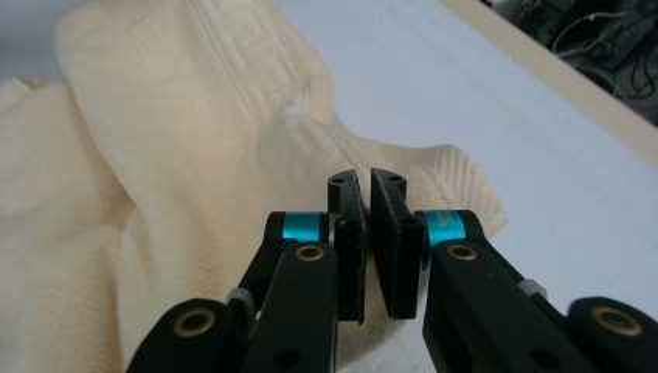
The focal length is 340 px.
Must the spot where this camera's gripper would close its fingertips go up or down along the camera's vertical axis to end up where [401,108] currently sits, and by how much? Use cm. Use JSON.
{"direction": "up", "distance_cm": 7.7}

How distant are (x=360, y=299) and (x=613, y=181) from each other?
0.285 m

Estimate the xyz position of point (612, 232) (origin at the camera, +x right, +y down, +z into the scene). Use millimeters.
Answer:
(203, 33, 239)

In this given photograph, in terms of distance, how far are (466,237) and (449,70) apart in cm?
29.9

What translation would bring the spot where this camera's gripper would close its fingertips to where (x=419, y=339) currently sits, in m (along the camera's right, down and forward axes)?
(0.045, 0.083, 0.085)

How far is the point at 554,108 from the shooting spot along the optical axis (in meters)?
0.309

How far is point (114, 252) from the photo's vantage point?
18.8 centimetres

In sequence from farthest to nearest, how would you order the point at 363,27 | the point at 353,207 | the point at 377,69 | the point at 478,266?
the point at 363,27 > the point at 377,69 > the point at 353,207 > the point at 478,266

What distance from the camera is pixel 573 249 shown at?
23.1 cm

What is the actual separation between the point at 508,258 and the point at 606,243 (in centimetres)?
7.4

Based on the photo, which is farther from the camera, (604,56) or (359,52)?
(604,56)

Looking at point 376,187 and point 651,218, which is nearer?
point 376,187

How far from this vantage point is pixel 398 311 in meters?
0.084

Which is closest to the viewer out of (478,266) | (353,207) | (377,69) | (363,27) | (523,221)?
(478,266)

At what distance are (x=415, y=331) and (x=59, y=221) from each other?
221 millimetres

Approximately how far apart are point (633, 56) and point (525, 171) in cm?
156.1

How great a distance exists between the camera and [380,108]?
30.3 centimetres

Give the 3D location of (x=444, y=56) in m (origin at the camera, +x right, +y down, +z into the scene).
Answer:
(0.120, -0.134, 0.348)

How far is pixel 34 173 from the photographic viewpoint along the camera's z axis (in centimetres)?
22.0

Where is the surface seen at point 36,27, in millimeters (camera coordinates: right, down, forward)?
(-314, -171, 361)

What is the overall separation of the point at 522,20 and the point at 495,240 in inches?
60.27

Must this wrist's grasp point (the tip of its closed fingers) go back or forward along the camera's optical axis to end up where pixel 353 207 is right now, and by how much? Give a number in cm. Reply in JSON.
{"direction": "back", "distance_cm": 2.3}

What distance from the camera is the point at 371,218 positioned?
10.6 cm

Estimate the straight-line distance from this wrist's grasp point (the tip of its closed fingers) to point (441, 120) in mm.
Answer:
215

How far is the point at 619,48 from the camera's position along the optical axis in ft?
4.233

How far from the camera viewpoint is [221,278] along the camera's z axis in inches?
7.33

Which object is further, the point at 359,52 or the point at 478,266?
the point at 359,52
